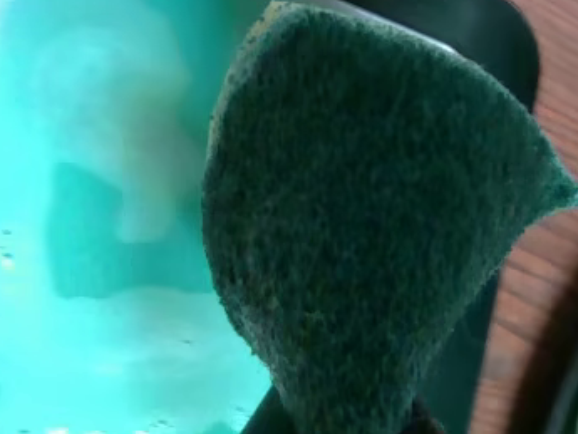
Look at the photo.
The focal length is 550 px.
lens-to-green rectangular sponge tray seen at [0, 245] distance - 17.5 centimetres
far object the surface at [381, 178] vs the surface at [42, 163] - The surface at [42, 163]
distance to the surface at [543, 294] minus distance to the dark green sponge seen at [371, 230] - 15.7 centimetres
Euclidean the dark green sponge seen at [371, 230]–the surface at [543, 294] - 18.9 centimetres
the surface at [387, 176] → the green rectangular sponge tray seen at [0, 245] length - 14.6 centimetres
